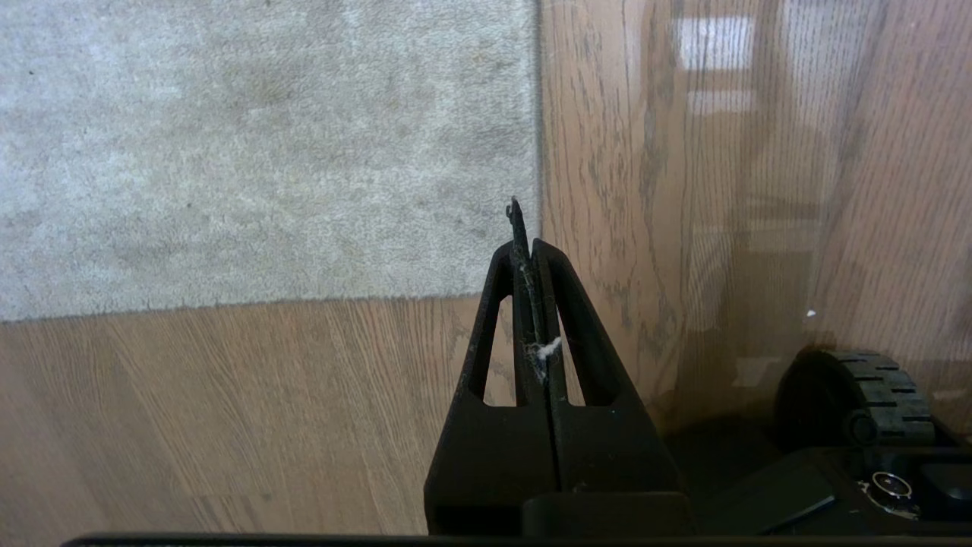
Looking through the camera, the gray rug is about 44.8 centimetres away.
